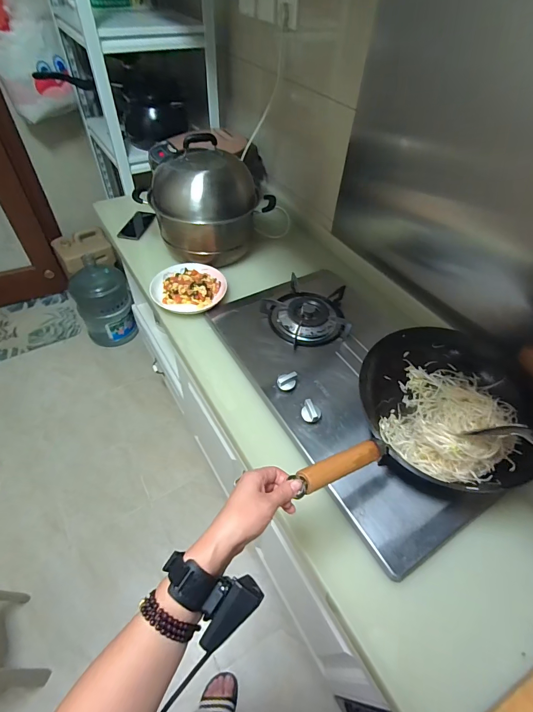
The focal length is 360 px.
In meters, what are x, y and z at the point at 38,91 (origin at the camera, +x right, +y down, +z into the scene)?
(-0.909, -1.055, 1.428)

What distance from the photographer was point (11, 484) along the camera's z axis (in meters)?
1.472

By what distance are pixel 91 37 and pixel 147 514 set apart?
154.5 cm

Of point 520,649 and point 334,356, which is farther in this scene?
point 334,356

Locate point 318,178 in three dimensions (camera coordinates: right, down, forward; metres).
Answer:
(0.173, -0.590, 1.187)

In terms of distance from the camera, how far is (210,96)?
127.3 centimetres

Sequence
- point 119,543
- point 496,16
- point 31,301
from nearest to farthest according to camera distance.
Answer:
point 496,16 → point 119,543 → point 31,301

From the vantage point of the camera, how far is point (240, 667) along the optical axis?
110.7cm

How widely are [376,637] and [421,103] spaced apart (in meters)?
1.084

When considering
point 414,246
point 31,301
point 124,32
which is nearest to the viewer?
point 414,246

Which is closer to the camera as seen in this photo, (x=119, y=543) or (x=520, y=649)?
(x=520, y=649)

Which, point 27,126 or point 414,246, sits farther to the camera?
point 27,126

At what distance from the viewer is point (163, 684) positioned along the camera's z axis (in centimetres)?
33.4

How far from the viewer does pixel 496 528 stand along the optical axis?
2.028 ft

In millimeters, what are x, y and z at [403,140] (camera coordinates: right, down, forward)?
(345, -544, 903)

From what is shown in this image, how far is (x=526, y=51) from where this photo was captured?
713mm

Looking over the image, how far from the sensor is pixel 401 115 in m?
0.875

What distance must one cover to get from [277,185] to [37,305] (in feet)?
5.466

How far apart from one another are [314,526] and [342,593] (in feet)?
0.341

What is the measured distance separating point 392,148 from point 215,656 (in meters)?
1.532

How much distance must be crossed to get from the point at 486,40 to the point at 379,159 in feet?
0.953

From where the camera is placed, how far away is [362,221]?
3.422 ft

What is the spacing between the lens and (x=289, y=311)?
0.914 metres
